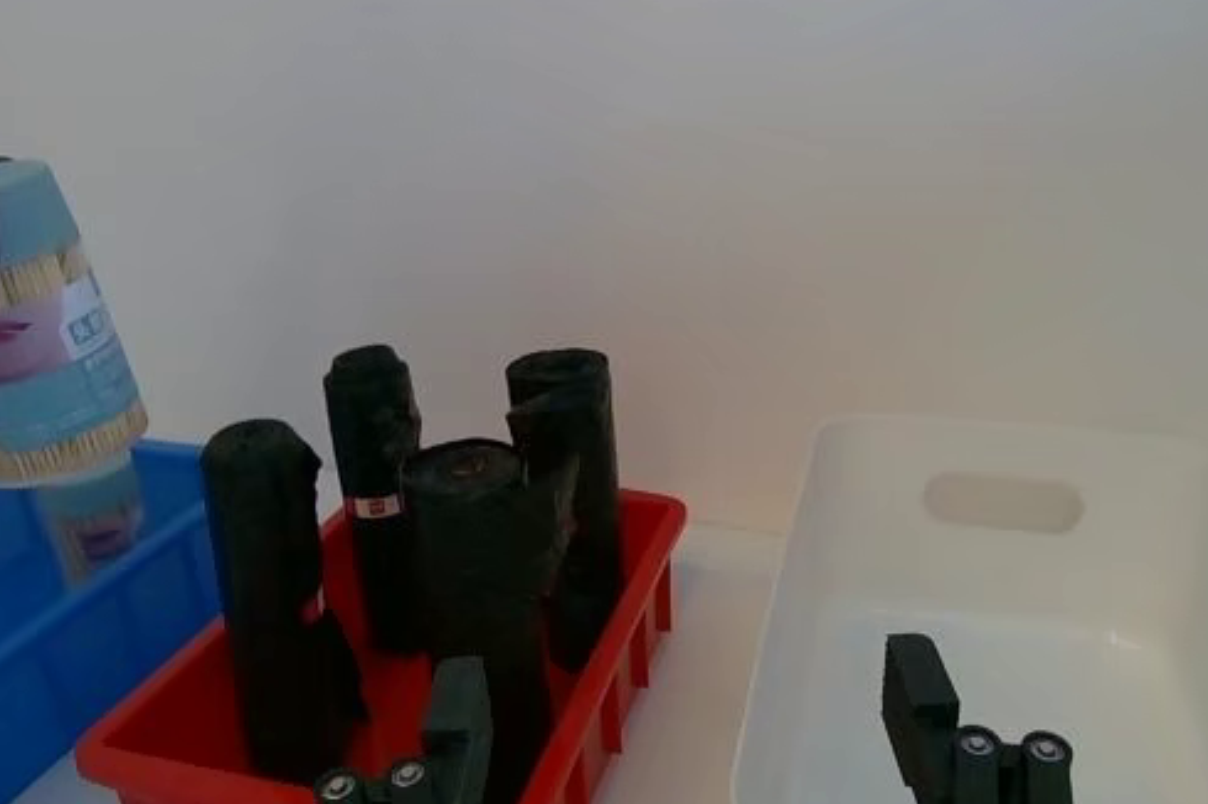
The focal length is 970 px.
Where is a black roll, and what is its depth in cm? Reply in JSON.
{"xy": [299, 681], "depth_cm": 39.5}
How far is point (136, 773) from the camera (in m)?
0.338
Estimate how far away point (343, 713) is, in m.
0.429
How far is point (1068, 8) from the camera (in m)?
0.464
